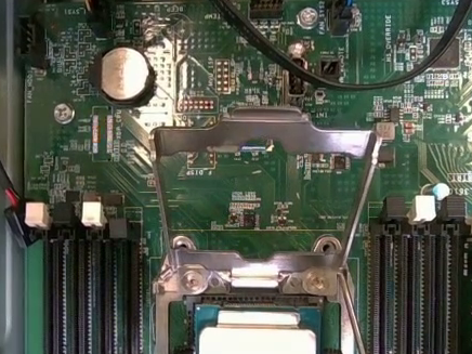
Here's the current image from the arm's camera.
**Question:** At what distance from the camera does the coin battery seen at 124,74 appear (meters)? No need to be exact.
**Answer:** Approx. 0.16 meters

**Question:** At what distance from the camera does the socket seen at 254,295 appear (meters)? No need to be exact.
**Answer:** Approx. 0.16 meters

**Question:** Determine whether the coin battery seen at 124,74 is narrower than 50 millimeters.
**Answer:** Yes

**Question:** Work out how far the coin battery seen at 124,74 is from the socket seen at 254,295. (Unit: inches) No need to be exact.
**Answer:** Approx. 4 inches

